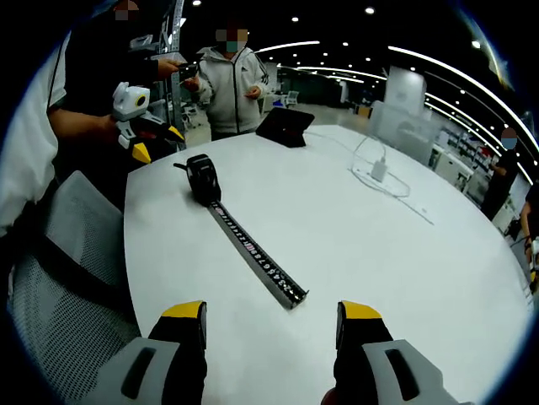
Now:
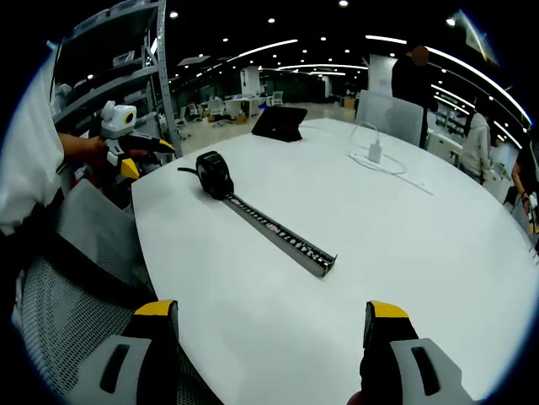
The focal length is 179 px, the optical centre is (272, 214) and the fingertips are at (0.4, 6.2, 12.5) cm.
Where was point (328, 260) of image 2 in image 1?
[299, 293]
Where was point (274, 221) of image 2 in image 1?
[253, 240]
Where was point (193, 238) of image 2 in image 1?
[172, 245]
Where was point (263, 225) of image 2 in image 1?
[241, 243]
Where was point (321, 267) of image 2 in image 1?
[290, 300]
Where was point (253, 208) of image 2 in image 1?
[234, 222]
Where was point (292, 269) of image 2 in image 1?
[262, 295]
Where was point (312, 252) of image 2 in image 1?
[284, 282]
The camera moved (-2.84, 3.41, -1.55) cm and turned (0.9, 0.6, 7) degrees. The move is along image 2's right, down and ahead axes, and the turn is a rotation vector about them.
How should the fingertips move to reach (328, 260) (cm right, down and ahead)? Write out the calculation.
Same point in image 1: (299, 293)
Lens distortion: too large to triangulate
Depth by eye ≈ 20.8 cm
Right of the camera ≈ 6.9 cm
Down from the camera ≈ 5.6 cm
From the fingertips = (right, down, depth) - fingertips = (6.9, 5.6, 20.8) - (0.4, 6.2, 12.5) = (6.5, -0.6, 8.3) cm
Would closing now pinch that exact spot? no
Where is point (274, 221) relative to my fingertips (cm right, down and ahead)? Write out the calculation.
Same point in image 1: (253, 240)
Lens distortion: small
Without the rotation = (253, 240) rotated by (-0.9, -0.6, -7) degrees = (255, 245)
Shift in y = 245 - 221 = 24 px
Pixels from centre = 245 - 214 = 31 px
Depth = (focal length · move down - pixels from centre · move ahead) / shift = (179 · 3.41 - 31 · (-1.55)) / 24 = (610.39 - (-48.05)) / 24 = 658.44 / 24 = 27.4 cm
Right of the camera = (x - centre x) · depth / focal length = (274 - 272) · 27.4 / 179 = 0.3 cm
Down from the camera = (y - centre y) · depth / focal length = (221 - 214) · 27.4 / 179 = 1.1 cm
From the fingertips = (right, down, depth) - fingertips = (0.3, 1.1, 27.4) - (0.4, 6.2, 12.5) = (-0.1, -5.1, 14.9) cm
Would closing now pinch that exact spot? no
